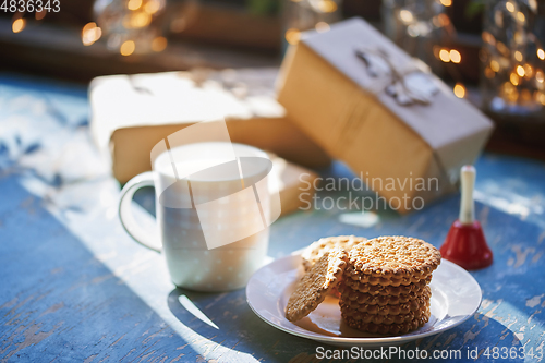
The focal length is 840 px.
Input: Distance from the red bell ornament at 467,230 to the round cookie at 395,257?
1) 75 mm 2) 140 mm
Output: 2
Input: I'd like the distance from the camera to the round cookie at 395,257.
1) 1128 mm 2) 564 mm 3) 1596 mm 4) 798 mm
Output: 2
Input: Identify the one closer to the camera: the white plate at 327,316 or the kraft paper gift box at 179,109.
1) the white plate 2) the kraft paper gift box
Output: 1
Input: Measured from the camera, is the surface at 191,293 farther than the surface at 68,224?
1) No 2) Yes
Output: 1
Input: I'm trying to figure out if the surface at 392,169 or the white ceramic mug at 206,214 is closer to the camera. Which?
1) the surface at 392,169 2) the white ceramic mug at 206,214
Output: 2
